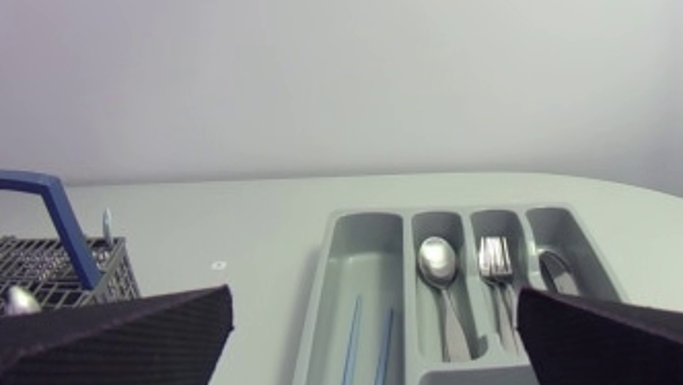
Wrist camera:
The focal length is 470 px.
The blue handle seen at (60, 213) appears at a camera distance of 293 mm.
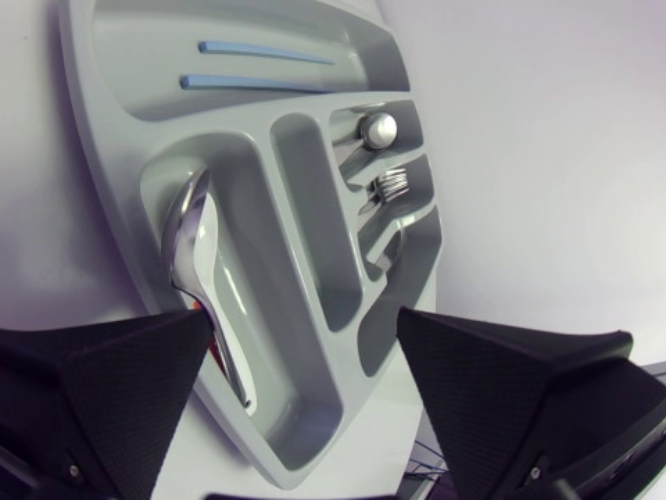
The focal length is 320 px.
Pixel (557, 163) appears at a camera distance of 495 mm.
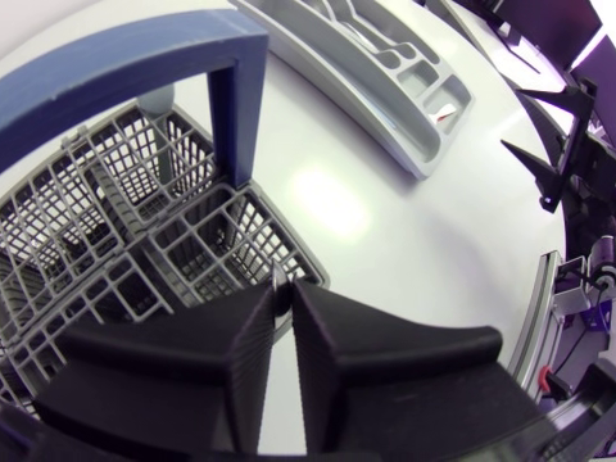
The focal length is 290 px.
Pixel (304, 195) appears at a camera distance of 286 mm.
